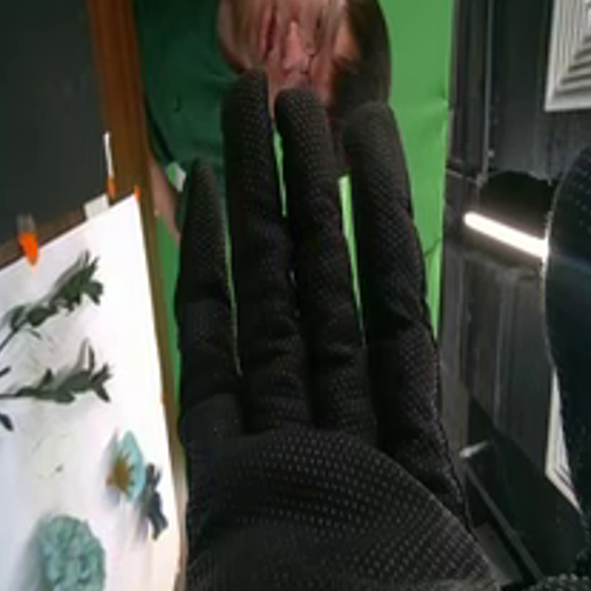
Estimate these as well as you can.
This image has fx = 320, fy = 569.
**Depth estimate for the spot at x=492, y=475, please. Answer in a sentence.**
The photo places the spot at x=492, y=475 at a depth of 2.62 metres.

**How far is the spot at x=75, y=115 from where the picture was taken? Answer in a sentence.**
Seen from the camera, the spot at x=75, y=115 lies at a depth of 0.26 metres.

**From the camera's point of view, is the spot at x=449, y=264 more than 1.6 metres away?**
yes

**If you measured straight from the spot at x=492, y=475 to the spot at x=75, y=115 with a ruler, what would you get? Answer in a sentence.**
The vector from the spot at x=492, y=475 to the spot at x=75, y=115 has a length of 3.12 metres.

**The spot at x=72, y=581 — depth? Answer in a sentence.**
The spot at x=72, y=581 appears at a camera distance of 0.19 metres.

